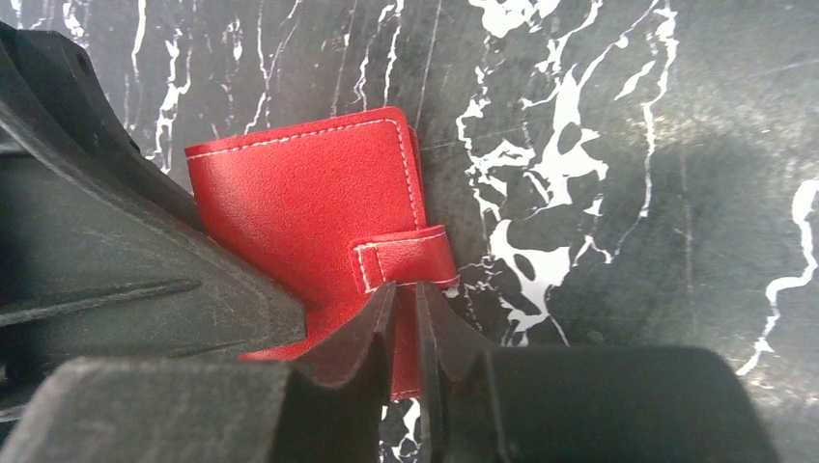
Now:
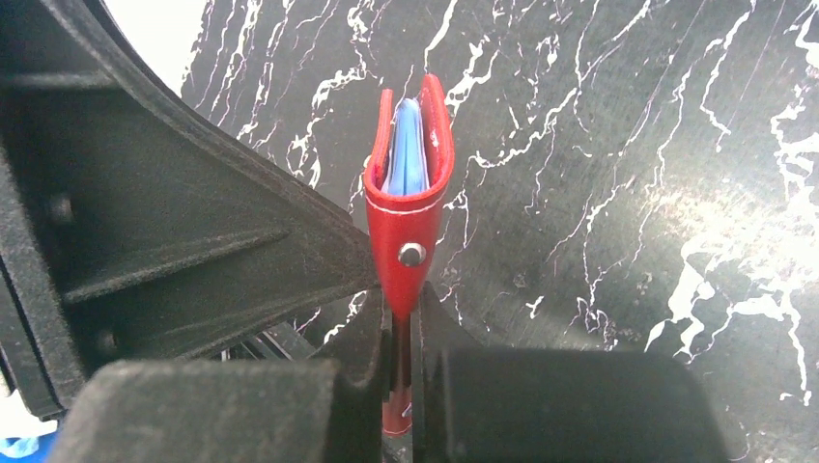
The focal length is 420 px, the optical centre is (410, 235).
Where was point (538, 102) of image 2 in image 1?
[235, 115]
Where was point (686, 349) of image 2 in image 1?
[410, 436]
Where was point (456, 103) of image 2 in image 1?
[168, 123]
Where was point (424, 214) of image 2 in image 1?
moved
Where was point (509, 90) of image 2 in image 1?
[208, 100]
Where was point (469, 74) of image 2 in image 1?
[173, 83]
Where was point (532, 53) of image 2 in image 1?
[220, 47]
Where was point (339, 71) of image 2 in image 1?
hidden
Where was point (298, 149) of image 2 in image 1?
hidden
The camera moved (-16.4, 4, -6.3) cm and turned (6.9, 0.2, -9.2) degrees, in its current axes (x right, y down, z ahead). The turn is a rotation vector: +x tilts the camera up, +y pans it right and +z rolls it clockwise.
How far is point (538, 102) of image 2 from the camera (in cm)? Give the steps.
Match in image 1: (235, 115)
Lens distortion: small
Without the rotation = (235, 115) rotated by (-6.9, -0.2, 9.2) degrees = (255, 142)
Parallax in x = 255 - 538 = -283 px
Pixels from centre = 255 - 410 = -155 px
Depth = (focal length · move right - pixels from centre · move ahead) / parallax = (420 · (-16.4) - (-155) · (-6.3)) / (-283) = (-6888 - 976.5) / (-283) = -7864.5 / (-283) = 27.8 cm
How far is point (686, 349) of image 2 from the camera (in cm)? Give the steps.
Match in image 1: (410, 436)
Lens distortion: small
Without the rotation = (410, 436) rotated by (-6.9, -0.2, 9.2) degrees = (370, 499)
Parallax in x = 370 - 686 = -316 px
Pixels from centre = 370 - 410 = -40 px
Depth = (focal length · move right - pixels from centre · move ahead) / parallax = (420 · (-16.4) - (-40) · (-6.3)) / (-316) = (-6888 - 252) / (-316) = -7140 / (-316) = 22.6 cm
